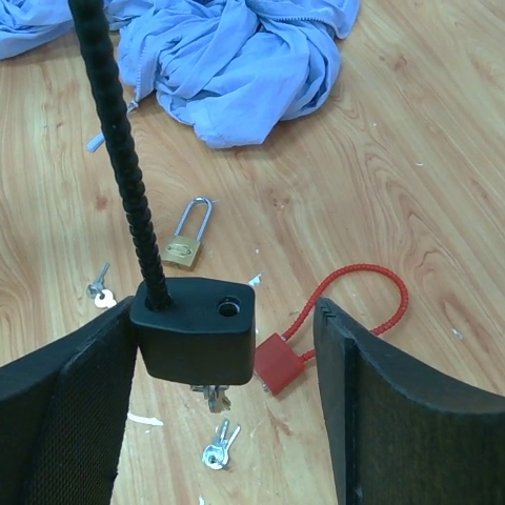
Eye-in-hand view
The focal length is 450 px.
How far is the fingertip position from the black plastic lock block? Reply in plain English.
My estimate: 2.8 centimeters.
